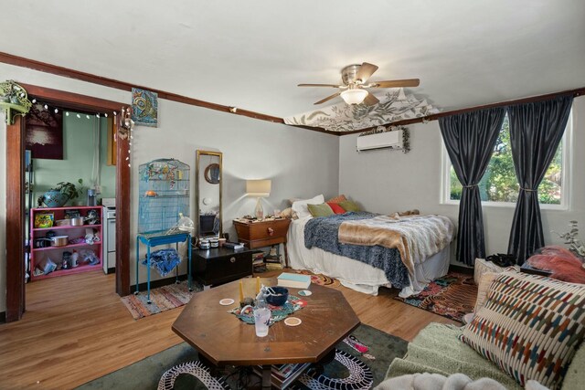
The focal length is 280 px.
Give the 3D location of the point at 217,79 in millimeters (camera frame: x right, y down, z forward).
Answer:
(-803, -1227, 2959)

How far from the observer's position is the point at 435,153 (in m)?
4.37

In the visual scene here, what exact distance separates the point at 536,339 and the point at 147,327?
265 centimetres

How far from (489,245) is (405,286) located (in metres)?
1.75

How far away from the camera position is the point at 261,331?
1.44 meters

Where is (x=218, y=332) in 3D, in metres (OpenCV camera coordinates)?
(-0.39, 0.72, 1.47)

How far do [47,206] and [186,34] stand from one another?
11.2ft

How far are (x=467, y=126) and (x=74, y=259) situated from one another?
234 inches

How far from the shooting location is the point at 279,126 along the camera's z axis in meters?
4.66

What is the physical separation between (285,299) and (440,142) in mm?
3755

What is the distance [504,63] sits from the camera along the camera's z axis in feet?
8.30

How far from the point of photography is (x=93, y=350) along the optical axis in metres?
2.08

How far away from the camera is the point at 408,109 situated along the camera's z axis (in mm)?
3719

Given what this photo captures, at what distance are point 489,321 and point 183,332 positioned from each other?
1.48m

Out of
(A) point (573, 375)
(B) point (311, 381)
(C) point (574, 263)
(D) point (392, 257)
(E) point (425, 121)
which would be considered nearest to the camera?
(A) point (573, 375)

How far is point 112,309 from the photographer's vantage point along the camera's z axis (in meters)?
2.78

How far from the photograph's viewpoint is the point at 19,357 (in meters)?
1.98

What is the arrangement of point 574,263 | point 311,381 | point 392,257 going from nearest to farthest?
point 311,381, point 574,263, point 392,257

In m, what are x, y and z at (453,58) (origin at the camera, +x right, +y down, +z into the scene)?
(1.42, -1.20, 2.44)

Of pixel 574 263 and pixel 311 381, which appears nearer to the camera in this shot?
pixel 311 381

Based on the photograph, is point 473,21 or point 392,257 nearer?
point 473,21

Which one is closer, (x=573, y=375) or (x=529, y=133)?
(x=573, y=375)

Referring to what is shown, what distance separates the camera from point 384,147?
16.1 feet
